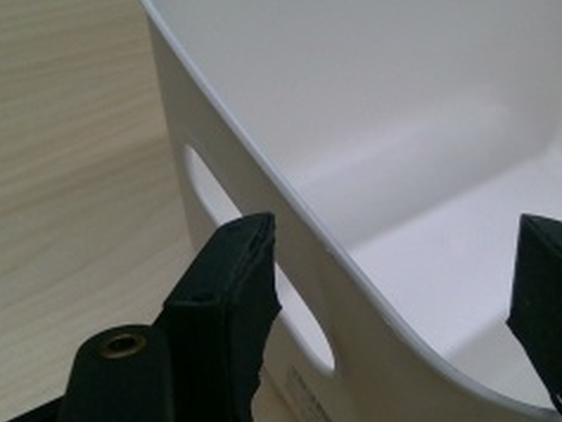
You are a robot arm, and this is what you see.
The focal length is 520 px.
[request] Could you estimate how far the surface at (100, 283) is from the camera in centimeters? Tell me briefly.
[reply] It's roughly 25.7 cm from the lens.
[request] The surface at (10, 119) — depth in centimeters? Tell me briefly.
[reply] Around 31.6 cm.
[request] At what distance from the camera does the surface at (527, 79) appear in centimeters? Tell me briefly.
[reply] Estimated at 30.9 cm.
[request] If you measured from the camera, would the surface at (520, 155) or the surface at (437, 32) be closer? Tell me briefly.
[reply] It's the surface at (437, 32).
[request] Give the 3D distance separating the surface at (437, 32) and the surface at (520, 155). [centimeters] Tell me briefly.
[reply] Estimated: 10.4 cm.
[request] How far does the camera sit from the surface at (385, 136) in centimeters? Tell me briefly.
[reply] I'd say 31.0 cm.
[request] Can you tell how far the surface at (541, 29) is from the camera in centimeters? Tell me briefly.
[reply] Around 28.9 cm.
